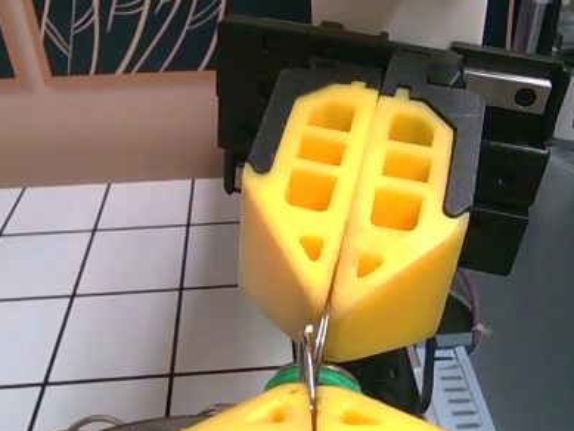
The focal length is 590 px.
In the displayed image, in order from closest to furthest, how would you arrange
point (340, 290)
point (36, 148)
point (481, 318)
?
1. point (340, 290)
2. point (481, 318)
3. point (36, 148)

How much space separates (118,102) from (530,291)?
50.9cm

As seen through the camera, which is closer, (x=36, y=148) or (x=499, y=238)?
(x=499, y=238)

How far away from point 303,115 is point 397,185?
0.096 ft

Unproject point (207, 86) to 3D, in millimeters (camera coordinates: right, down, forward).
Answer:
(-96, -156, 706)

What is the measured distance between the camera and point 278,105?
0.141 metres

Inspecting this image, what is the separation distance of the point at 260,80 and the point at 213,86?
55.4 cm

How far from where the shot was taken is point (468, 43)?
0.169 meters

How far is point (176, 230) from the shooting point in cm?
62.4

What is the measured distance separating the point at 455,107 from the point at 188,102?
60.8cm

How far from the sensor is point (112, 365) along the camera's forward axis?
0.480 meters

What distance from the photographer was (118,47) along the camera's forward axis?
0.676 m

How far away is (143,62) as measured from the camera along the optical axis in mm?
687

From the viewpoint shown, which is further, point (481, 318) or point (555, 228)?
point (555, 228)

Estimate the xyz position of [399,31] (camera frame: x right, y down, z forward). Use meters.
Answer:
(0.033, -0.054, 0.170)

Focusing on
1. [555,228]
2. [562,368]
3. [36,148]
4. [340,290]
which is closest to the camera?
[340,290]

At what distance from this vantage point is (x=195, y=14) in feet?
2.156

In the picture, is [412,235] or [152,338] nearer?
[412,235]

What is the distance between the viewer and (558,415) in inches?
16.91

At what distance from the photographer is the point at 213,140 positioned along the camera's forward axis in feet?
2.443

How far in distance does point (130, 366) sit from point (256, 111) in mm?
357

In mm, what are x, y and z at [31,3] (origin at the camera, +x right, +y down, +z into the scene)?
(-281, -234, 642)
